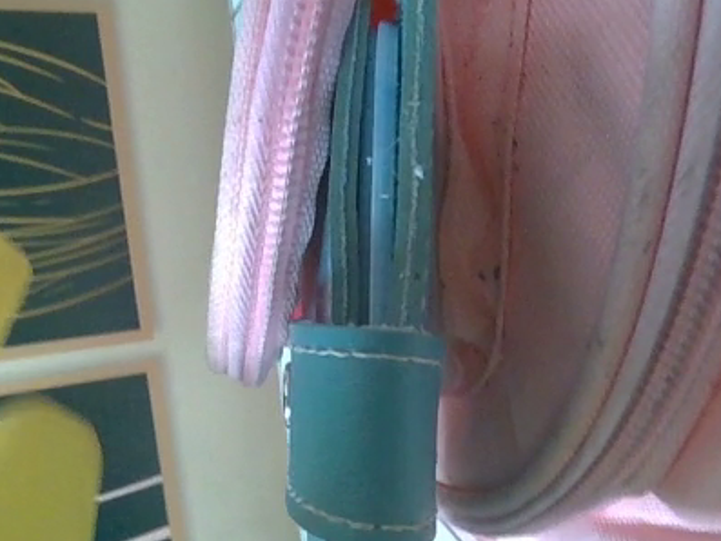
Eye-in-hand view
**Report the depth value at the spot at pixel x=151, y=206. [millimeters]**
The distance from the camera to the spot at pixel x=151, y=206 is 715 mm.

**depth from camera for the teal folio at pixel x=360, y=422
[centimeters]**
In this image, the depth of the teal folio at pixel x=360, y=422 is roughly 7.0 cm.

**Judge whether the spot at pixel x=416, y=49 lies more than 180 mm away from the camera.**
No

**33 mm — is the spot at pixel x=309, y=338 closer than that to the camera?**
No

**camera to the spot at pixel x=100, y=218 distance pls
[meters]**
Relative to the camera, the spot at pixel x=100, y=218 sits at a depth of 0.697 m.

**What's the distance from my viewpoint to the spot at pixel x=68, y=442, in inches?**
From the lens, the spot at pixel x=68, y=442 is about 4.4 in away.

